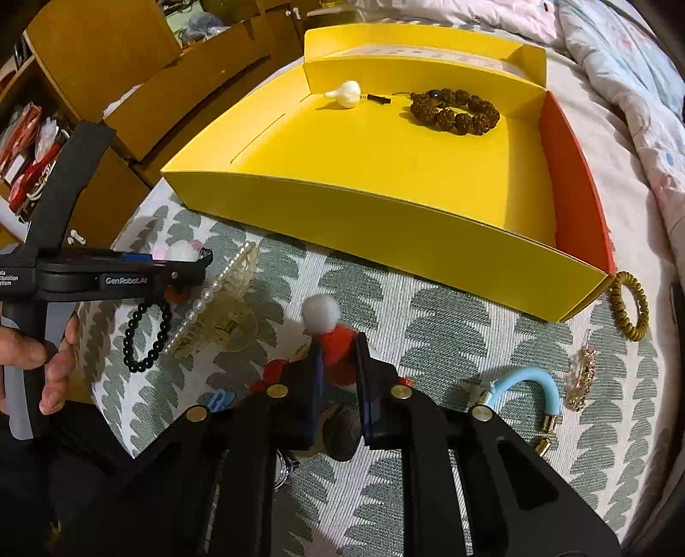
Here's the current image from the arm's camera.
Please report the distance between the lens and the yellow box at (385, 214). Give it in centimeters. Maybe 11.9 cm.
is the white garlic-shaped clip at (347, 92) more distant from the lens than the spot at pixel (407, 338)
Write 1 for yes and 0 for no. 1
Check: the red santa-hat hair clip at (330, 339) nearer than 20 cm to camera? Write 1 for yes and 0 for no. 1
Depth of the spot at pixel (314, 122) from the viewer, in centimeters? That's 27.3 cm.
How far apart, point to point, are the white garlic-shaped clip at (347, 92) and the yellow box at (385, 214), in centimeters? I'd say 22.4 cm.
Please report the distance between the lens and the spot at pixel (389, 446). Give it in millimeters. Close to 67 mm.
